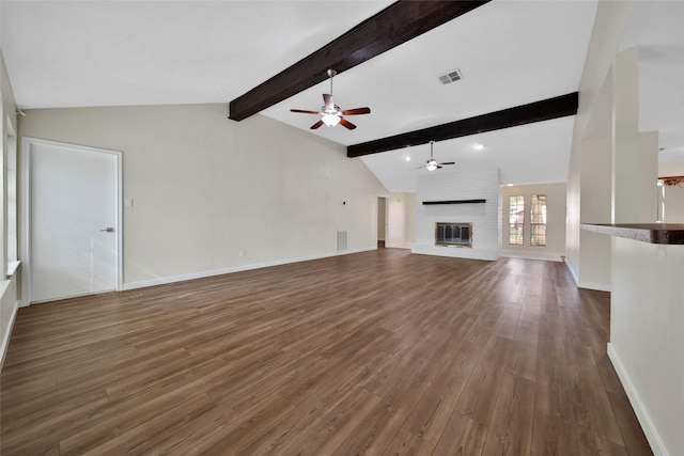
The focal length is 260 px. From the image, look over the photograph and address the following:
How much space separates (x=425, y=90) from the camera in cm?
447

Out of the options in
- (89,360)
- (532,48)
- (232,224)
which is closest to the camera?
(89,360)

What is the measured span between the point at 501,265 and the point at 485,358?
5.29m

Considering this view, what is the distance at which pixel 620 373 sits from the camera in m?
1.89

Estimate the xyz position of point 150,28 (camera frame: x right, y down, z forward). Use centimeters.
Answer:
(-179, -186, 243)

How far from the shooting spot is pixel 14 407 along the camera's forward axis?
5.20ft

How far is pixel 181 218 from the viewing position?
466cm

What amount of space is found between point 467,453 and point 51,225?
5.21m

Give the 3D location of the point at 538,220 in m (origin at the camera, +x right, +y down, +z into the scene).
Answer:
(7.25, -0.28, 9.66)

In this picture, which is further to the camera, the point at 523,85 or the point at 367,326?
the point at 523,85

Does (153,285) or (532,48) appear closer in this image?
(532,48)

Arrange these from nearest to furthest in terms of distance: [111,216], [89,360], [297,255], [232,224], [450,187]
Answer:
[89,360] → [111,216] → [232,224] → [297,255] → [450,187]

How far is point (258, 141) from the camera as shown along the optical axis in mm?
5816

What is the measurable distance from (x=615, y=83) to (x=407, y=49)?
2227mm

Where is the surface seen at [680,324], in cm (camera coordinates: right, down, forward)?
(150, 43, 116)

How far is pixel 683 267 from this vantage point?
115 cm

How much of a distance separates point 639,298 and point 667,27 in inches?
67.7

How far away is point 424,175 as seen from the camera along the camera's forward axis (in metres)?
8.72

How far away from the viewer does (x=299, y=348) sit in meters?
2.31

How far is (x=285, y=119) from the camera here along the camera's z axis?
615 centimetres

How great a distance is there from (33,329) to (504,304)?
5.44 metres

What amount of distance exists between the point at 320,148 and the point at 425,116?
2.99 m

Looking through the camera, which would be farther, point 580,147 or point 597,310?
point 580,147
